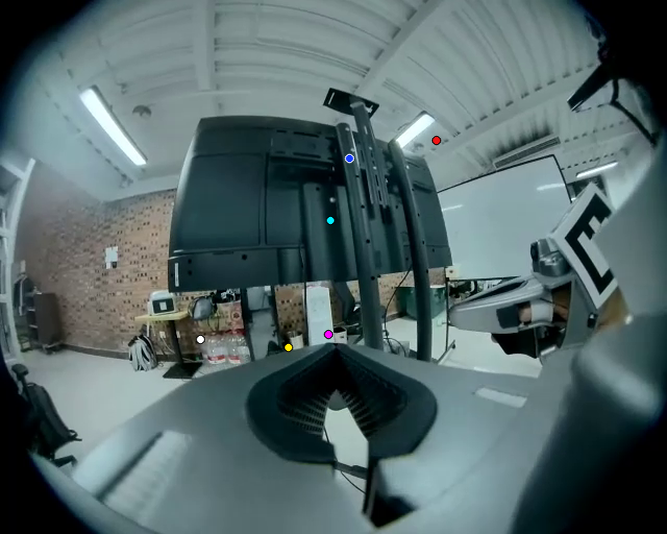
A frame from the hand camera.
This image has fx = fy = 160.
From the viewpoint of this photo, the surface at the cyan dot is 0.46 m away.
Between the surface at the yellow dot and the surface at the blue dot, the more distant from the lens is the surface at the yellow dot.
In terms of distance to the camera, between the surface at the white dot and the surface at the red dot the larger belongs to the surface at the red dot.
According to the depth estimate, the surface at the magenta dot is 1.93 m from the camera.
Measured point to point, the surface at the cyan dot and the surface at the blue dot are 0.19 m apart.
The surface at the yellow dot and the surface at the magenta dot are 0.54 m apart.
